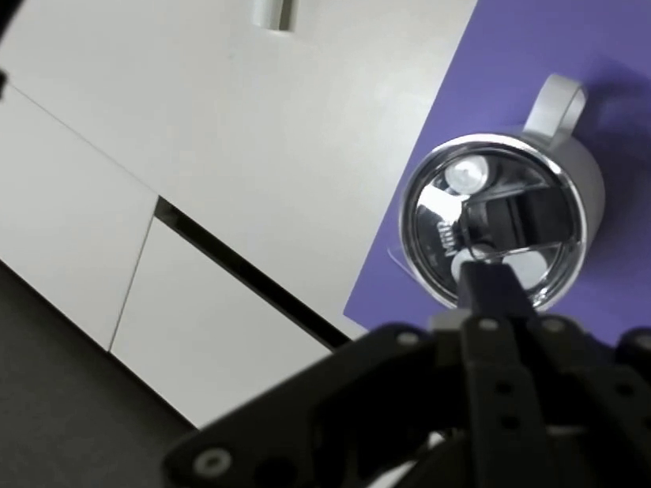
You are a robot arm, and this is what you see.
**Find the real distance, not the image one, between the surface at (x=190, y=148) and the surface at (x=205, y=406). (in millimetres) Roughly is fine.**
227 mm

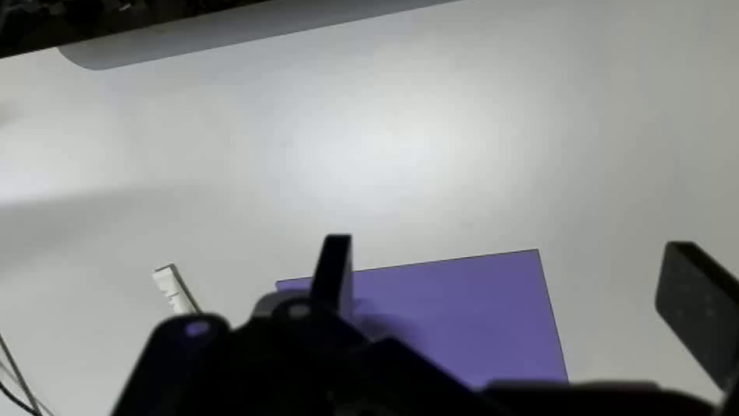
**Find the real distance, not the image one, between the surface at (x=130, y=185) and the surface at (x=119, y=411). (in millimetres) Roughly is fine.**
683 mm

